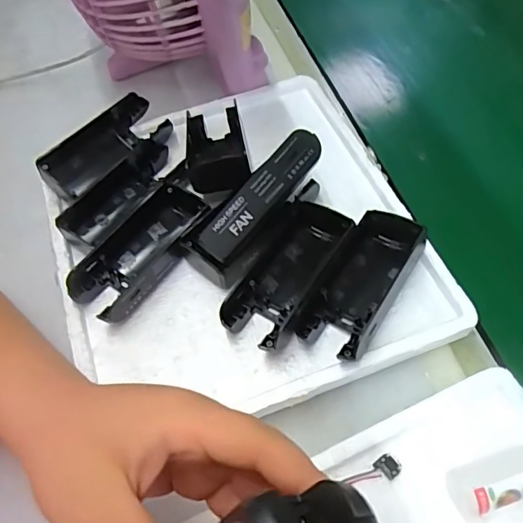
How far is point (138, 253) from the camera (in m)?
0.34
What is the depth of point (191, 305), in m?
0.32
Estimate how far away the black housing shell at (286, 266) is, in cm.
33.6
